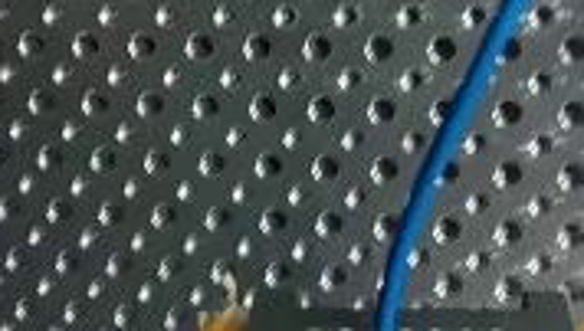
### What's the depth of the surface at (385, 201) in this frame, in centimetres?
32.2

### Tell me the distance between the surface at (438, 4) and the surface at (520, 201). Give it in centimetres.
6.7

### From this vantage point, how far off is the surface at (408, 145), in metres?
0.313

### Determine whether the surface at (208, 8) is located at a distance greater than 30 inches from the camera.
no

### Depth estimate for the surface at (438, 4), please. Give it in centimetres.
29.7

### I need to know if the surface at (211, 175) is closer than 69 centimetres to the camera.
yes

